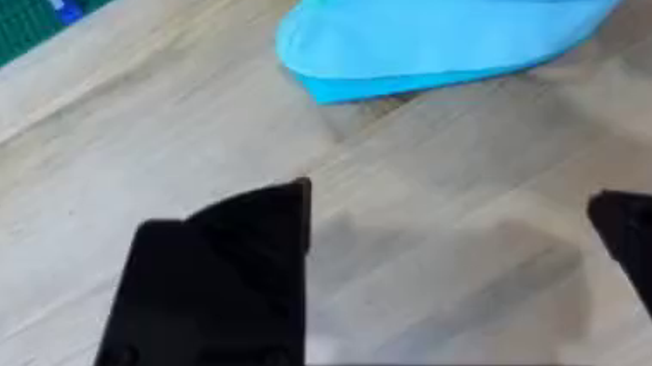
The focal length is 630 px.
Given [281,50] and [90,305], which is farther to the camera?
[90,305]

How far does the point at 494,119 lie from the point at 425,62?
0.232 ft

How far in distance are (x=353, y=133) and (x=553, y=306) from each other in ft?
0.59

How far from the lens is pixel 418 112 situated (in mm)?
456

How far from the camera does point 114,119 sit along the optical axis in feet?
1.57

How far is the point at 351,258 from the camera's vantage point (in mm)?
447

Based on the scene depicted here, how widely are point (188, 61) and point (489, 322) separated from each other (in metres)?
0.29

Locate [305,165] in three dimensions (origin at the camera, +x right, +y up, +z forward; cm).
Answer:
(-1.5, 1.3, 45.9)

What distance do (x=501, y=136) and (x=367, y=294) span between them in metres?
0.15

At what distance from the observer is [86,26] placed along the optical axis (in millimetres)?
492

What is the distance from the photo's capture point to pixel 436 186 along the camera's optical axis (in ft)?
1.47

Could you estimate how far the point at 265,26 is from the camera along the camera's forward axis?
47.7 centimetres

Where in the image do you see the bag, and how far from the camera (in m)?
(456, 14), 0.377 m

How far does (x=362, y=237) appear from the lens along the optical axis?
448 millimetres

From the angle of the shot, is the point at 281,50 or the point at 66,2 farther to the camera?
the point at 66,2

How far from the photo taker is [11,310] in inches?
18.34

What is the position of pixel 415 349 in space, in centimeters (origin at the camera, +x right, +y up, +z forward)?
(6.1, -11.3, 43.5)
